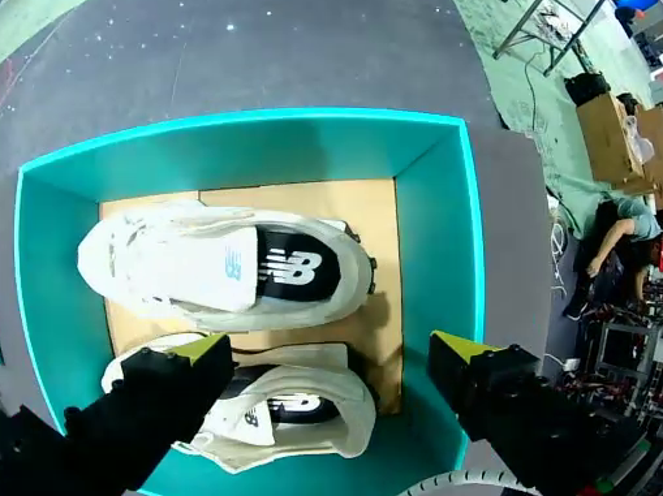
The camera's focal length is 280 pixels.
Can you tell how far the surface at (542, 193) is from the camera in mm? Digits only.

338

Can you tell how far the surface at (375, 223) is from the camera in mm? Digits only.

289

Can you tell how far the surface at (305, 184) is from the camera in mm? Digits only.

279

Can you tell how far the surface at (536, 73) is from the camera in mm? Digits only.

1235

Can you tell how far the surface at (254, 25) is from the camera in mm? Digits only.

1033

Can you tell how far the surface at (360, 139) is from the camera in mm? Digits only.

181

How far is the surface at (401, 175) from me, looking through this camera in mm? Digits only.

268

